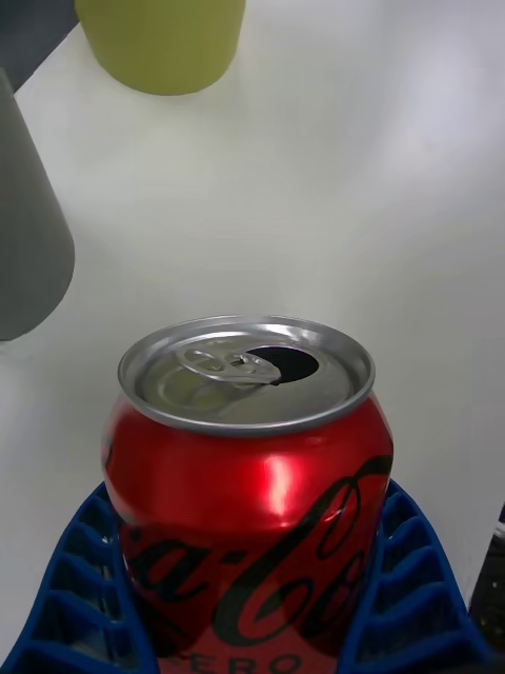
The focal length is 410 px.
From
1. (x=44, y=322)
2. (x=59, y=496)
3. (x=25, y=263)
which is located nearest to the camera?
(x=25, y=263)

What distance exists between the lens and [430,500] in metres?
0.38

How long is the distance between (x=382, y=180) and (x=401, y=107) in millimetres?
103

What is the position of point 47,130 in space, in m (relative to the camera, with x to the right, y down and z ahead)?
(-0.200, -0.206, 0.404)

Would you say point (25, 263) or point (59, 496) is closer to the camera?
point (25, 263)

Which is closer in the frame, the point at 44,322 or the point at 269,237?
the point at 44,322

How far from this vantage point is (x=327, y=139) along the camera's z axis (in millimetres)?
448

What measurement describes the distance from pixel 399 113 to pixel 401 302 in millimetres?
230

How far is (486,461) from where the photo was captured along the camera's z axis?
39.3cm

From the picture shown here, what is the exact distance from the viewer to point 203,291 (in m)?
0.39

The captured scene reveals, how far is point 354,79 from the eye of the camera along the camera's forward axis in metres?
0.47

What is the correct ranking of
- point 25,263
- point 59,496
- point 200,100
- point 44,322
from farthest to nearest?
point 200,100, point 44,322, point 59,496, point 25,263

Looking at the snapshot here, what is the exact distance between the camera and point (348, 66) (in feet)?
1.56

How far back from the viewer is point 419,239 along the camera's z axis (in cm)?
43.7

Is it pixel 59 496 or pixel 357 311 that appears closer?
pixel 59 496

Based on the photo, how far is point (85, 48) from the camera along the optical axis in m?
0.43

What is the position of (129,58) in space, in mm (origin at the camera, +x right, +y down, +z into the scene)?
(-115, -266, 388)

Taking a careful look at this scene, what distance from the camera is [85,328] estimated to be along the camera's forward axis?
0.37 m

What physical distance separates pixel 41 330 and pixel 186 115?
0.865 feet

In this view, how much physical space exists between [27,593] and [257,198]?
39.6cm

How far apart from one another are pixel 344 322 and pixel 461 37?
41.3cm

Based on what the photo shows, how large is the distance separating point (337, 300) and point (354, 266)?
0.04 meters

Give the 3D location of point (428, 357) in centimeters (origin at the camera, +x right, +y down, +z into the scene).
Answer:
(17.6, 1.8, 40.8)
